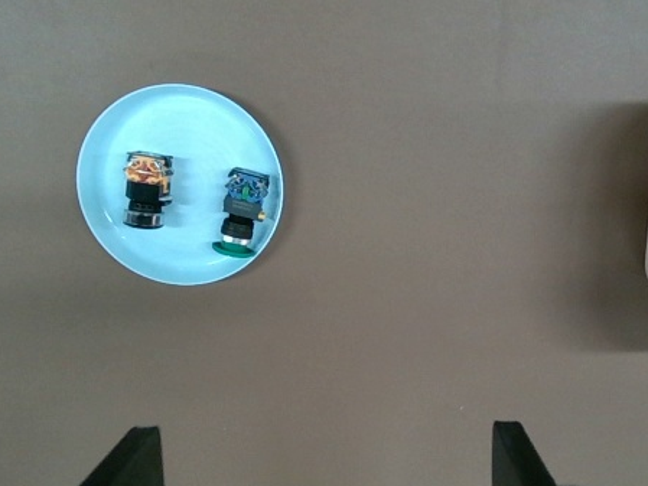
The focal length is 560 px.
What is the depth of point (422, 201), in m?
0.540
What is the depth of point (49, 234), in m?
0.531
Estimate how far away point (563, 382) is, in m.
0.590
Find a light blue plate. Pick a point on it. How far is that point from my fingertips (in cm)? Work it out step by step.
Where the fingertips would meet: pixel (331, 436), depth ≈ 16.4 cm
Light blue plate: pixel (186, 121), depth ≈ 51.1 cm
Forward = object depth - fingertip depth = 51.1 - 16.4 = 34.7 cm
Right of the fingertips ≈ -15.4 cm
Down from the fingertips ≈ -15.7 cm
Distance = √(forward² + right² + down²) = √(34.7² + (-15.4)² + (-15.7)²) = 41.1 cm
